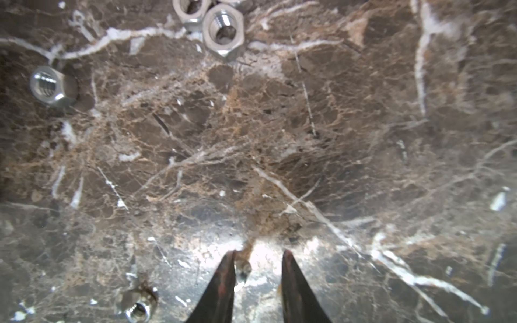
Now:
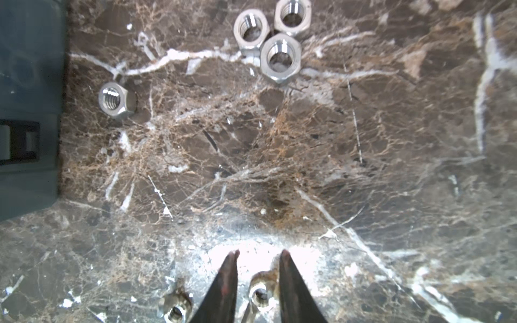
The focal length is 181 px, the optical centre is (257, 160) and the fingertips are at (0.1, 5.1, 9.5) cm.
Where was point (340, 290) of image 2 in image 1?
[304, 265]
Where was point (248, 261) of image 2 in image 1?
[212, 246]
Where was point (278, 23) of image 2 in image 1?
out of view
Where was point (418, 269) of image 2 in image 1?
[375, 235]
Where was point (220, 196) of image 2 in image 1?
[177, 182]
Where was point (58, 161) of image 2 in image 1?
out of view
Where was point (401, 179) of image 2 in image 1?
[353, 147]
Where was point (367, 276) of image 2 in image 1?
[328, 248]
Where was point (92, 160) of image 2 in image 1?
[33, 156]
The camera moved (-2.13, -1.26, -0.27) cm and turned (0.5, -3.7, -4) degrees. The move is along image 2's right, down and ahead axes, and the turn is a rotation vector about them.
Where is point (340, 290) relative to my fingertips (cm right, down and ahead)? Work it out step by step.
Same point in image 1: (304, 265)
Lens distortion: small
With the camera's turn undone = (304, 265) rotated by (-0.5, 3.7, 4) degrees = (309, 273)
Shift in x = 309 - 340 = -31 px
Pixels from centre = 309 - 257 = 52 px
Depth = (focal length × move right - pixels from centre × move ahead) / shift = (181 × (-2.13) - 52 × (-0.27)) / (-31) = (-385.53 - (-14.04)) / (-31) = -371.49 / (-31) = 12.0 cm
Right of the camera ≈ 5.5 cm
Down from the camera ≈ 8.1 cm
From the fingertips = (right, down, depth) - fingertips = (5.5, 8.1, 12.0) - (0.1, 5.1, 9.5) = (5.4, 3.0, 2.5) cm
Between the fingers? no
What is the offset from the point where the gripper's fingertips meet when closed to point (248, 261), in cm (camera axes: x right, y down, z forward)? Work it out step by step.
Same point in image 1: (212, 246)
Lens distortion: small
With the camera's turn undone = (212, 246) rotated by (-0.5, 3.7, 4) degrees = (218, 244)
Shift in x = 218 - 248 = -30 px
Pixels from centre = 218 - 257 = -39 px
Depth = (focal length × move right - pixels from centre × move ahead) / shift = (181 × (-2.13) - (-39) × (-0.27)) / (-30) = (-385.53 - 10.53) / (-30) = -396.06 / (-30) = 13.2 cm
Right of the camera ≈ -0.6 cm
Down from the camera ≈ 6.9 cm
From the fingertips = (right, down, depth) - fingertips = (-0.6, 6.9, 13.2) - (0.1, 5.1, 9.5) = (-0.7, 1.8, 3.7) cm
Between the fingers? no
